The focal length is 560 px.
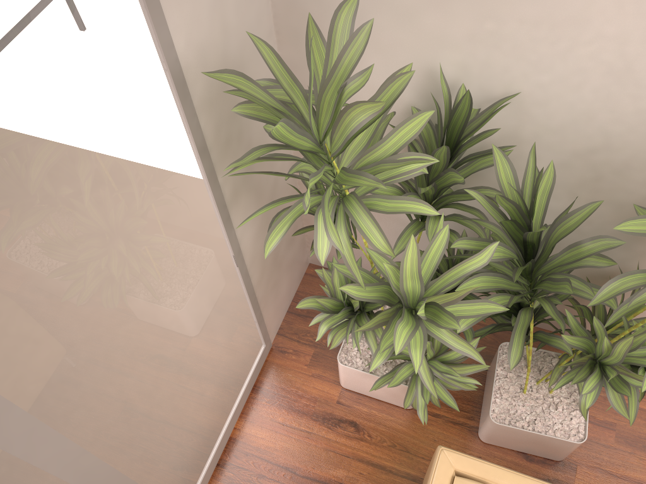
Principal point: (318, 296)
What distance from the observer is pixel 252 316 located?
8.89ft

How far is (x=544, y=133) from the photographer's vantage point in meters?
2.04

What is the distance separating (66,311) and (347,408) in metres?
1.80

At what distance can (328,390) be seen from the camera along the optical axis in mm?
2988

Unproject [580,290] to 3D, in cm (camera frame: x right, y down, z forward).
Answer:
(85, -2, 181)

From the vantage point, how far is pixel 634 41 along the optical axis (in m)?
1.66

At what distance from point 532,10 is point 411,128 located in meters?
0.57

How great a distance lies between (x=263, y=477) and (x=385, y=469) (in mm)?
610

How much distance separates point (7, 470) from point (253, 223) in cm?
138

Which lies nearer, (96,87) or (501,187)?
(96,87)

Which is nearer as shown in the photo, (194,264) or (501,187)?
(501,187)

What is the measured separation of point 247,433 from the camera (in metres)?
2.90

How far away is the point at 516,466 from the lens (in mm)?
2718

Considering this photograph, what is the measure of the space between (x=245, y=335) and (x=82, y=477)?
44.4 inches

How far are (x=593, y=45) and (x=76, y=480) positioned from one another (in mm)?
2051

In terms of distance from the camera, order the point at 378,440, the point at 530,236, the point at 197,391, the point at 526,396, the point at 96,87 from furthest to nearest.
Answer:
1. the point at 378,440
2. the point at 526,396
3. the point at 197,391
4. the point at 530,236
5. the point at 96,87

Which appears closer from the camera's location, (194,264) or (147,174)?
(147,174)

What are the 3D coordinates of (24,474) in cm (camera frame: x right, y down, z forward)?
(-76, 46, 144)

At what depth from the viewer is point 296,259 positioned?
3159mm

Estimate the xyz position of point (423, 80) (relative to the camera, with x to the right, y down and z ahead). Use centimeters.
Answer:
(38, -79, 204)

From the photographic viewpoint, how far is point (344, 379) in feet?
9.41

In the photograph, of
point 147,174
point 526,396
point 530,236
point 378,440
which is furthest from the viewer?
point 378,440

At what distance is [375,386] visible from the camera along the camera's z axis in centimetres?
246
